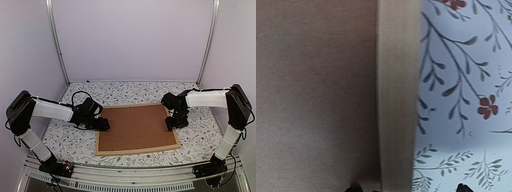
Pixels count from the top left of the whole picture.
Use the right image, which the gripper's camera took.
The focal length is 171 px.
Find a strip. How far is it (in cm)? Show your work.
Location: (396, 115)
Endpoints: (376, 109), (417, 110)
Span in pixels = √((417 − 376)² + (110 − 109)²) = 41 px
Real span ≈ 1.9 cm
Depth = focal length × real span ÷ span in pixels = 171 × 1.9 ÷ 41 = 7.9 cm
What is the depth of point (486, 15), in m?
0.089
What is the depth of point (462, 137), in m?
0.115
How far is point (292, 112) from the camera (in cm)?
7.6
